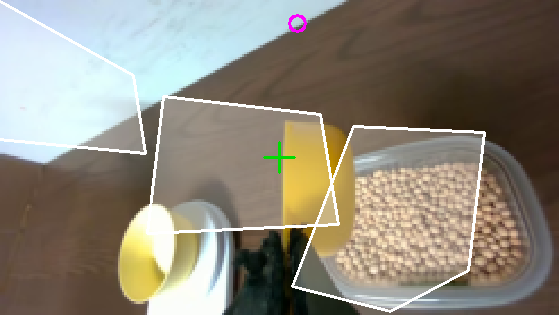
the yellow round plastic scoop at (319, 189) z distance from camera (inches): 4.4
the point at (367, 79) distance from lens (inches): 14.3
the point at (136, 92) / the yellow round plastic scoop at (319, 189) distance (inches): 23.6
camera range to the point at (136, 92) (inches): 23.6
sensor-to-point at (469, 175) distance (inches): 8.9
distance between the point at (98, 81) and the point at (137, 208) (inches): 10.5
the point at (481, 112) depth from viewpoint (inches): 10.9
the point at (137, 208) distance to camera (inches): 21.7
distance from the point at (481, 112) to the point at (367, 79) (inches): 5.2
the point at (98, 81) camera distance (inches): 22.2
